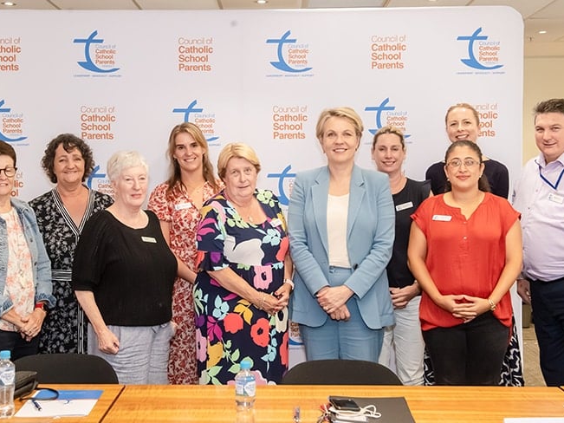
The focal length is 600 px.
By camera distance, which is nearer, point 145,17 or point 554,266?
point 554,266

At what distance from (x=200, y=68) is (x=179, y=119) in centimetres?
37

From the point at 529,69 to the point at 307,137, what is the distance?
535 cm

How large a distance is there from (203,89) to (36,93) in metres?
1.13

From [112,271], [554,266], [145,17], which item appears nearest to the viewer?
[112,271]

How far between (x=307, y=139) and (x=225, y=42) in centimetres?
86

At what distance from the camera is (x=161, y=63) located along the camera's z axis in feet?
13.4

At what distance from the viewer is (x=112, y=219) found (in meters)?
2.86

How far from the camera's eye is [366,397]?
2.09 metres

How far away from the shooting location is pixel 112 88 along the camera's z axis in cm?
407

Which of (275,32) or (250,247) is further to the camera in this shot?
(275,32)

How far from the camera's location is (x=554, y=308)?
11.4 ft

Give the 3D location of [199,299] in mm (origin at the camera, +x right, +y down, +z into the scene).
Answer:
(-416, 444, 3036)

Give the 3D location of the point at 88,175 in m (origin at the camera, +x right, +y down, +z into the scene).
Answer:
(-1.22, -0.23, 3.77)

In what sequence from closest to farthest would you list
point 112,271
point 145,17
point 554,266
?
point 112,271 < point 554,266 < point 145,17

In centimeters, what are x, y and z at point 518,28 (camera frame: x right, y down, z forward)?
(159, -123, 411)

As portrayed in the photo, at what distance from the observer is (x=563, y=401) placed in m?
2.09

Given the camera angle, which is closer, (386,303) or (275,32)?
(386,303)

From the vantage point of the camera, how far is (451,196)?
10.3ft

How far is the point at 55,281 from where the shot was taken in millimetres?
3319

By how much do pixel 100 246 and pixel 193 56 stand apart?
1.78 metres

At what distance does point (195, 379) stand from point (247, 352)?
2.73 feet

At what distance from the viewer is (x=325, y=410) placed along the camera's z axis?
1931 millimetres
